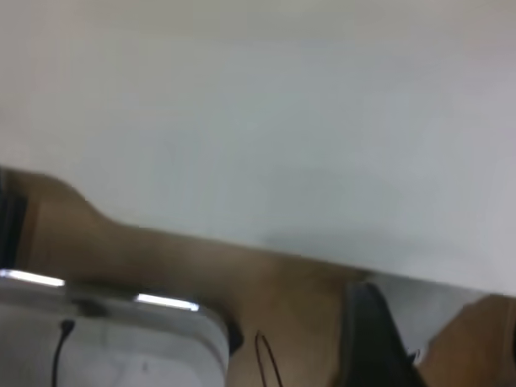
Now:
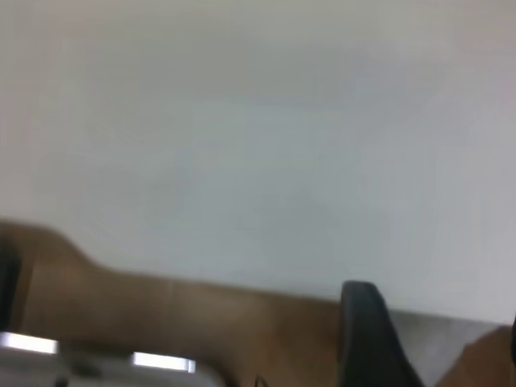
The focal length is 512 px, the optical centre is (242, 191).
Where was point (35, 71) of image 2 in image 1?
[47, 3]
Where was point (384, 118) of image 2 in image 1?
[415, 73]
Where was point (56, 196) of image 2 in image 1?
[67, 139]
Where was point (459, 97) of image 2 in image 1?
[498, 54]
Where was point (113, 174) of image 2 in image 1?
[126, 118]
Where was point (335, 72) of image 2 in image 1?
[368, 20]
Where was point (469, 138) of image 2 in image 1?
[504, 99]
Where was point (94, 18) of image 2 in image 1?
out of view
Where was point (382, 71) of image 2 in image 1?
[418, 20]
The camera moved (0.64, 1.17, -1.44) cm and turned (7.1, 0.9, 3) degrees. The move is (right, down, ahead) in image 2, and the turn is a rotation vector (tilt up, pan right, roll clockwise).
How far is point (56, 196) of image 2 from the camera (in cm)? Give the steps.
Match in image 1: (67, 139)
Lens distortion: small
Corrected for the turn = (67, 139) rotated by (-7.1, -0.9, -3) degrees = (58, 212)
Parallax in y = 212 - 196 = 16 px
Pixels from centre = 212 - 191 = 21 px
Depth = (focal length * move down - pixels from centre * move ahead) / parallax = (512 * 1.17 - 21 * (-1.44)) / 16 = (599.04 - (-30.24)) / 16 = 629.28 / 16 = 39.3 cm
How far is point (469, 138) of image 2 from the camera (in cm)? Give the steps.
Match in image 1: (504, 99)
Lens distortion: small
Corrected for the turn = (504, 99) rotated by (-7.1, -0.9, -3) degrees = (486, 151)
Parallax in x = 486 - 469 = 17 px
Pixels from centre = 486 - 242 = 244 px
Depth = (focal length * move right - pixels from centre * move ahead) / parallax = (512 * 0.64 - 244 * (-1.44)) / 17 = (327.68 - (-351.36)) / 17 = 679.04 / 17 = 39.9 cm
